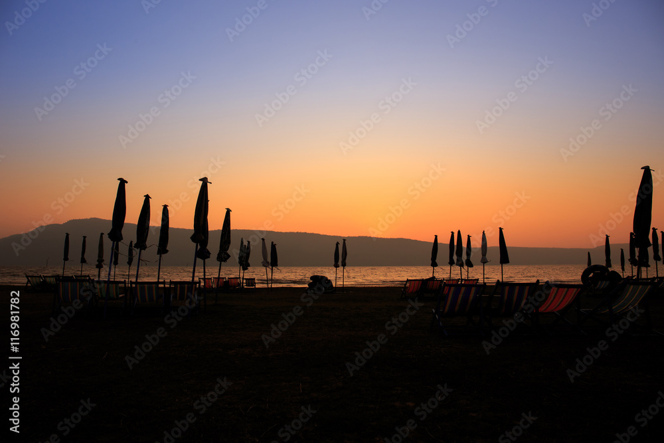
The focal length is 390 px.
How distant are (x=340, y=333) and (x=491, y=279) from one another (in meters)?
74.6

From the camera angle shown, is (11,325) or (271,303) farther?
(271,303)

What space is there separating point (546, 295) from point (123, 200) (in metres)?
9.95

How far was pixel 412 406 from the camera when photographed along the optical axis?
12.4 feet

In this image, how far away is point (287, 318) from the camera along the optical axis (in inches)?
399

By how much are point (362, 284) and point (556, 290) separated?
128ft

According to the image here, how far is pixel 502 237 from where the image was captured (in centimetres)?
1739

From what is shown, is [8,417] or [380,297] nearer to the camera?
[8,417]

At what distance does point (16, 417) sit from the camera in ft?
11.3

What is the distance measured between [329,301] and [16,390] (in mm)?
12746

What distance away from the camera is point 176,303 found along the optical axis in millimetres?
14672

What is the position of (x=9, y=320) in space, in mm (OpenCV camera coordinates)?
(-7487, 2298, 9070)

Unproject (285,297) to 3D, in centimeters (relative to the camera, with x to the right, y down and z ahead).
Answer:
(-222, 363, 1855)

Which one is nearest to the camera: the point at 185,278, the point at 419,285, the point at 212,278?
the point at 419,285

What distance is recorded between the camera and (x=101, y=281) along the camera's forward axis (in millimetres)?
9961

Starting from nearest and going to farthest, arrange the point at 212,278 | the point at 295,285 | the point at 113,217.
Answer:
1. the point at 113,217
2. the point at 212,278
3. the point at 295,285

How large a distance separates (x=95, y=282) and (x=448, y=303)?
28.3 ft

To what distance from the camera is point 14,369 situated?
4934 millimetres

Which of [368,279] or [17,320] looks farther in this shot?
[368,279]

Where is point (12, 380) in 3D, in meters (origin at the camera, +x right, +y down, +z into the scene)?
(-3.63, 1.82, 4.45)

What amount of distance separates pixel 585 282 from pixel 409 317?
4.14 meters

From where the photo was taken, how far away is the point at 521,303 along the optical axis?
744 cm

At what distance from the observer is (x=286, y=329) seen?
8.28 meters
